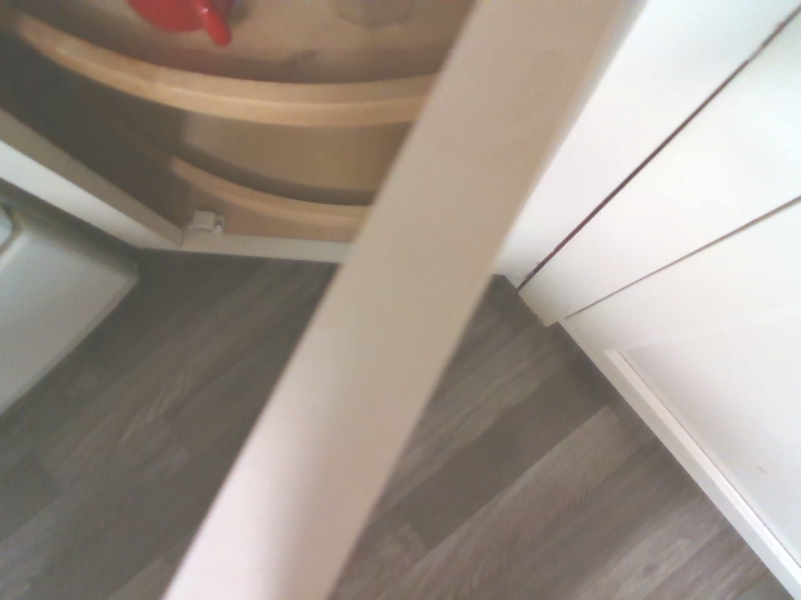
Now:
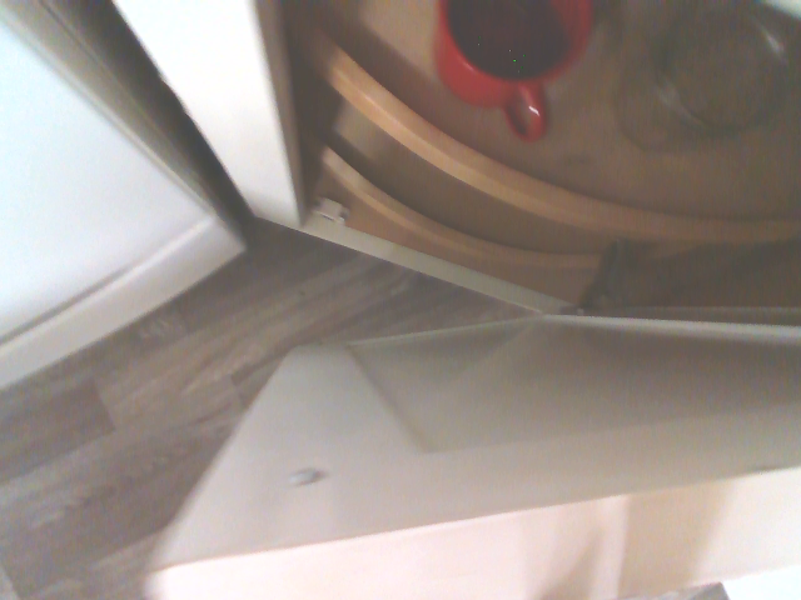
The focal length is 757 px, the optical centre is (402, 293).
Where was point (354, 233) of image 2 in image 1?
[236, 238]
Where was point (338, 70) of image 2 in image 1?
[26, 33]
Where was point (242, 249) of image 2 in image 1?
[122, 278]
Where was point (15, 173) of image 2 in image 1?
out of view
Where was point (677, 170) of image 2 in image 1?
[408, 41]
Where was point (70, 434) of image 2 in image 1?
[22, 506]
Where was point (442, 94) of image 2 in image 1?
[146, 29]
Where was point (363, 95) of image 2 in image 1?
[57, 46]
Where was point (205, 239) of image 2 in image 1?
[37, 259]
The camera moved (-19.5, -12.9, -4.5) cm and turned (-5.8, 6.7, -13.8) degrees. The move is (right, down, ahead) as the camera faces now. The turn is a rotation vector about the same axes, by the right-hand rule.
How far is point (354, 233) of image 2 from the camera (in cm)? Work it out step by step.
Match in image 1: (236, 238)
Lens distortion: small
Corrected for the turn = (236, 238) rotated by (5.8, -6.7, 13.8) degrees = (166, 107)
Parallax in x = 166 - 354 = -188 px
Pixels from centre = 166 - 402 = -236 px
Depth = (focal length · move right - pixels from centre · move ahead) / parallax = (757 · (-19.5) - (-236) · (-4.5)) / (-188) = (-14761.5 - 1062) / (-188) = -15823.5 / (-188) = 84.2 cm
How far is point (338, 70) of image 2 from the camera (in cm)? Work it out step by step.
Match in image 1: (26, 33)
Lens distortion: small
Corrected for the turn = (26, 33) rotated by (5.8, -6.7, 13.8) degrees = (-20, -181)
Parallax in x = -20 - 338 = -358 px
Pixels from centre = -20 - 402 = -422 px
Depth = (focal length · move right - pixels from centre · move ahead) / parallax = (757 · (-19.5) - (-422) · (-4.5)) / (-358) = (-14761.5 - 1899) / (-358) = -16660.5 / (-358) = 46.5 cm
